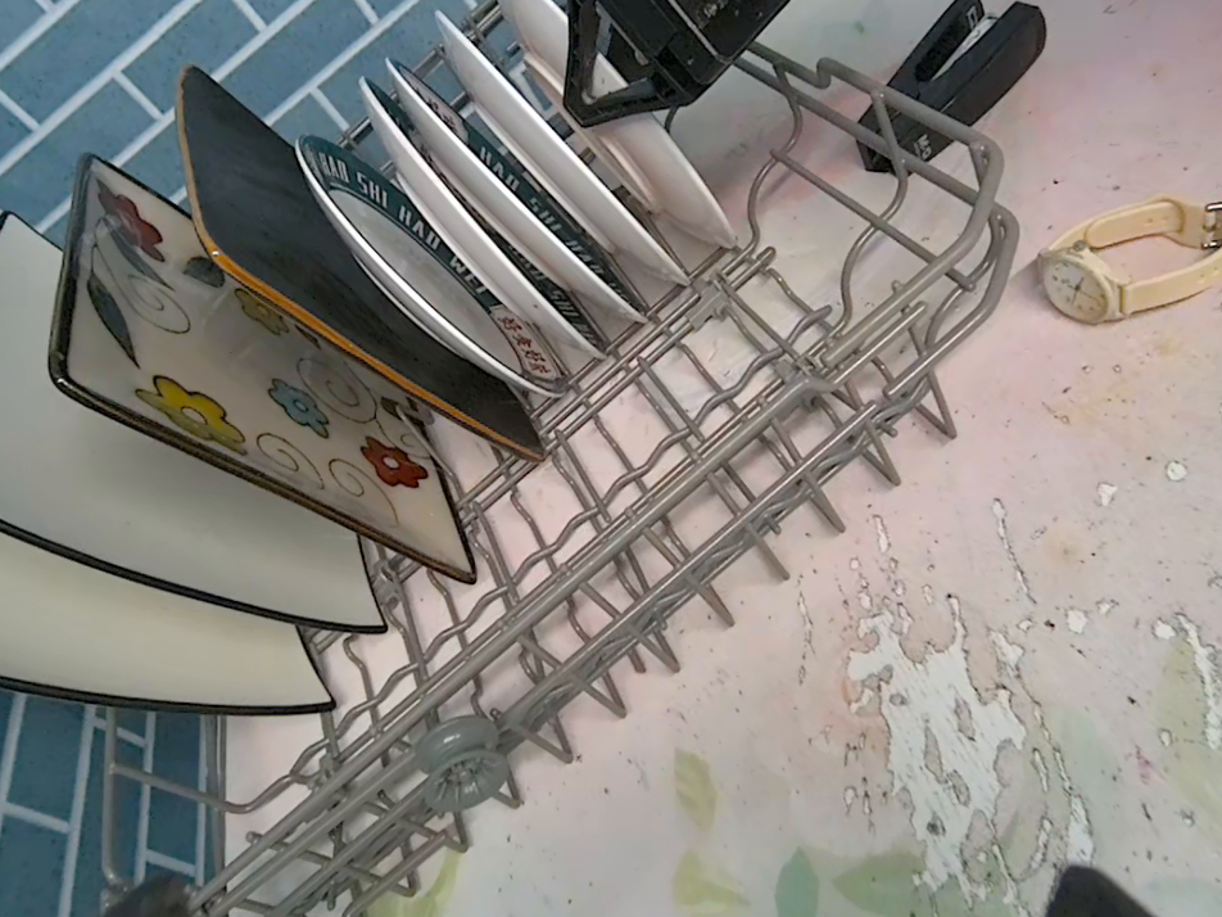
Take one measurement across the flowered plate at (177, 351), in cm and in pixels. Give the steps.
True size ≈ 20.7 cm
Opposite edges: (65, 263), (458, 519)
Size in pixels = sqrt((458 - 65)^2 + (519 - 263)^2) = 469 px
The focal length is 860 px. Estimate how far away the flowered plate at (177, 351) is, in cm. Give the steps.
Distance from the camera = focal length * true size / size in pixels = 860 * 20.7 / 469 = 38.0 cm
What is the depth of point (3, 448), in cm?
35.9
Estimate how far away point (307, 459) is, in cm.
39.6
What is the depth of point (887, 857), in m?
0.286
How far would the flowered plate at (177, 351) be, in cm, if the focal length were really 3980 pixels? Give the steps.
Distance from the camera = focal length * true size / size in pixels = 3980 * 20.7 / 469 = 175.7 cm
